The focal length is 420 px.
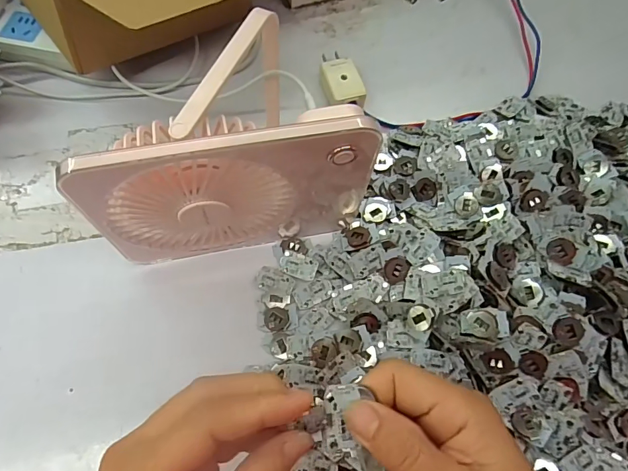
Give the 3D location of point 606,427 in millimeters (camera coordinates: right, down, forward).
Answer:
(195, 128, 286)

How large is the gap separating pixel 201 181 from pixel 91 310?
0.455ft

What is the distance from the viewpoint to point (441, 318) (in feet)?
0.982

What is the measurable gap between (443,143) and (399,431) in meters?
0.252

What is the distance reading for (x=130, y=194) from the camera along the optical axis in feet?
0.821

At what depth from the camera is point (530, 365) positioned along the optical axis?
11.27 inches

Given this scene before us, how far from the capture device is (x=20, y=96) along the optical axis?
1.215ft

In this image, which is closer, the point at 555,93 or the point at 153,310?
the point at 153,310

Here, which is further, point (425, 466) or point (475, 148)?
point (475, 148)

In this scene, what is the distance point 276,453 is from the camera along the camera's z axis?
18.8cm

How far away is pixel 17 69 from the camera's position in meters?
0.379

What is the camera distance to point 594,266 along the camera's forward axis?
0.306 metres

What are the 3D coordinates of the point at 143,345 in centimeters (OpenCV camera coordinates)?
(-12.5, 8.1, 30.2)

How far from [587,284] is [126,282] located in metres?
0.341

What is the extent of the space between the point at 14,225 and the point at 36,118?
10.5cm

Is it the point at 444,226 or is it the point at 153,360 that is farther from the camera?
the point at 444,226

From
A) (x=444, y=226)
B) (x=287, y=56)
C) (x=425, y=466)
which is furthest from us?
(x=287, y=56)

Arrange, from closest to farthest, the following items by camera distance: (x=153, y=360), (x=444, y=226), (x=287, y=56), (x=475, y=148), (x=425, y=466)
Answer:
(x=425, y=466) → (x=153, y=360) → (x=444, y=226) → (x=475, y=148) → (x=287, y=56)

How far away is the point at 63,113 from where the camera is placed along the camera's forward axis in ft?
1.208

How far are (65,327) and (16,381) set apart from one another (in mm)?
46

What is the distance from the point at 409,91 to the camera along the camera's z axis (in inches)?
16.20

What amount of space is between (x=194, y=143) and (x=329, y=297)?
0.511 ft

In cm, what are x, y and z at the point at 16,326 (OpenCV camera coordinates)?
(-21.7, 6.6, 29.7)
